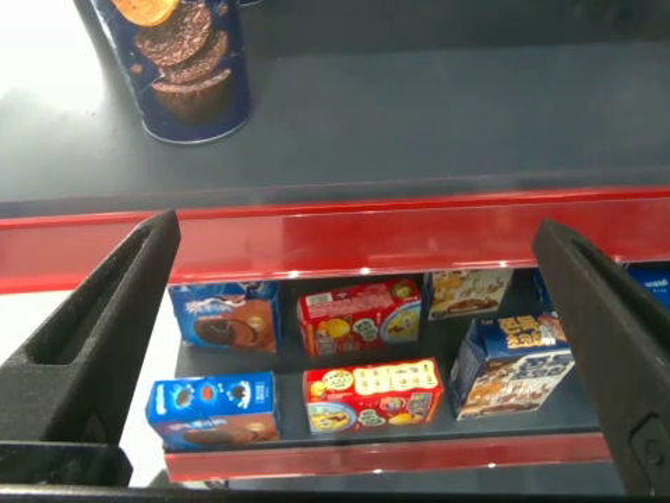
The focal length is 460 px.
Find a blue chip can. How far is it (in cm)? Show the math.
Location: (183, 70)
Endpoints: (128, 74), (244, 59)
Span in pixels = sqrt((244 - 128)^2 + (74 - 59)^2) = 117 px
Real span: about 5.9 cm
Distance = focal length * real span / span in pixels = 460 * 5.9 / 117 = 23.2 cm
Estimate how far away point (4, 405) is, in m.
0.07
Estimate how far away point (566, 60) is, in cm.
30.5
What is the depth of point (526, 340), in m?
0.44
